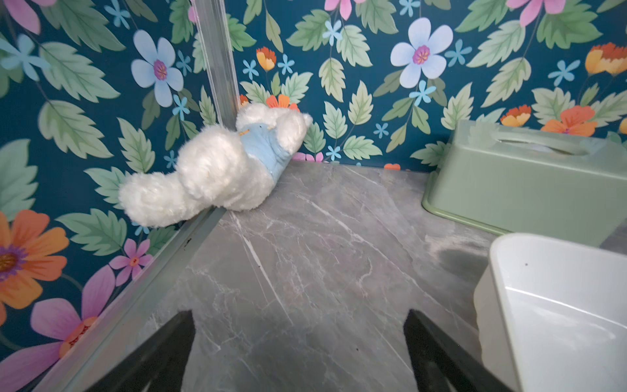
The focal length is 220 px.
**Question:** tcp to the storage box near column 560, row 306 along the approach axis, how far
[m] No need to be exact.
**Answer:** 0.09

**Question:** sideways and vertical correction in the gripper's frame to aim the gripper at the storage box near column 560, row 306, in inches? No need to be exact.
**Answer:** right by 10, down by 4

